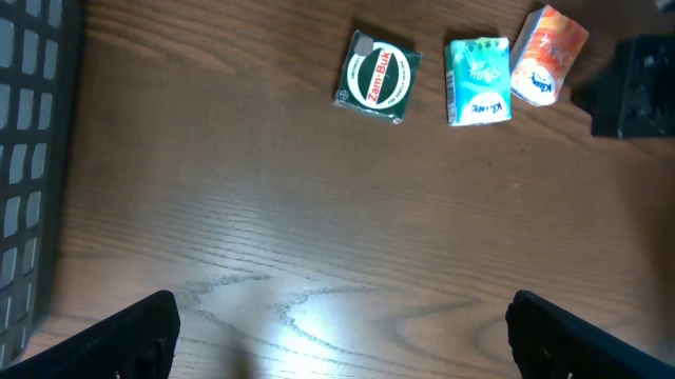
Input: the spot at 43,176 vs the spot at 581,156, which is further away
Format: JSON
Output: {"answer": "spot at 581,156"}
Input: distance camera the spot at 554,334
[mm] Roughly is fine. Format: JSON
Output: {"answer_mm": 72}
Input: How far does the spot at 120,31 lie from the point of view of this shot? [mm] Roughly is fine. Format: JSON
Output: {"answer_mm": 288}
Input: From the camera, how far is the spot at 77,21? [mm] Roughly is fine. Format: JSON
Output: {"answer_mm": 278}
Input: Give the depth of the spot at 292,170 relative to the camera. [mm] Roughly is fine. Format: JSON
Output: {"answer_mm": 321}
